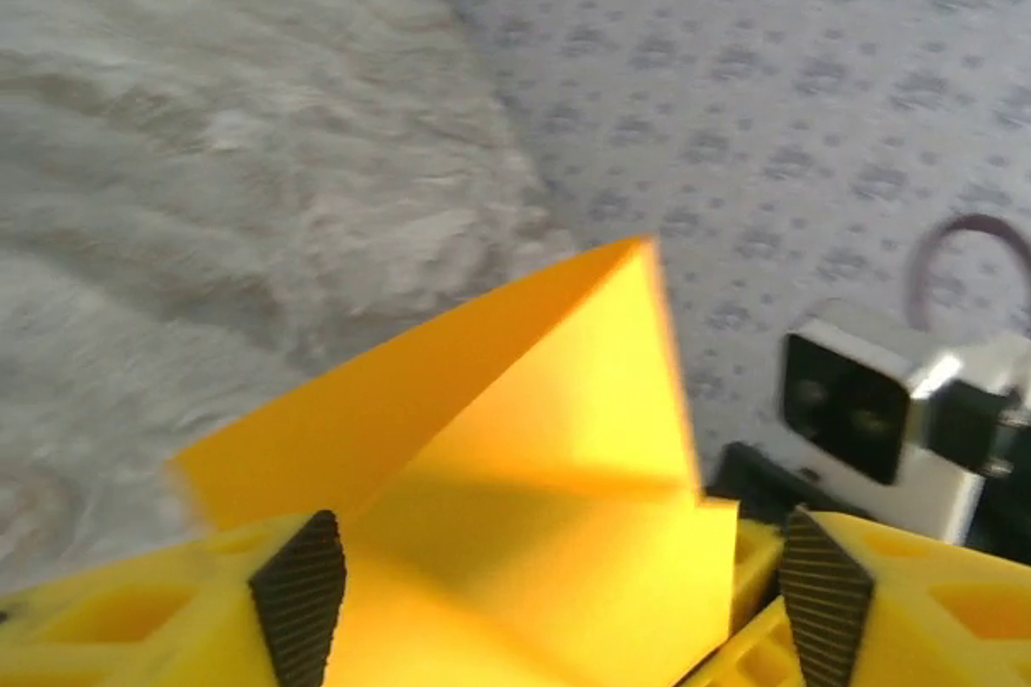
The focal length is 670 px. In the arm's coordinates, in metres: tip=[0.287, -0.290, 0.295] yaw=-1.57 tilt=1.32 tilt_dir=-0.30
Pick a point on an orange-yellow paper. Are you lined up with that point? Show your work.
Orange-yellow paper: pixel (553, 553)
Where the gripper would land if lowered straight down: (417, 598)
Error right in the image: about 0.024 m
Error up in the image: about 0.013 m
Image right, in the arm's axes = (cos(yaw), sin(yaw)) = (cos(-1.57), sin(-1.57)) = (0.001, -1.000)
Image up, in the arm's axes = (-sin(yaw), cos(yaw)) = (1.000, 0.001)
Move = error right * image right + error up * image up = 0.024 * (0.001, -1.000) + 0.013 * (1.000, 0.001) = (0.013, -0.024) m
New position = tip + move = (0.287, -0.290) + (0.013, -0.024) = (0.300, -0.314) m
Distance to move = sqrt(0.013^2 + (-0.024)^2) = 0.027 m
Lined up (within 0.02 m)? 0.027 >= 0.02, so no
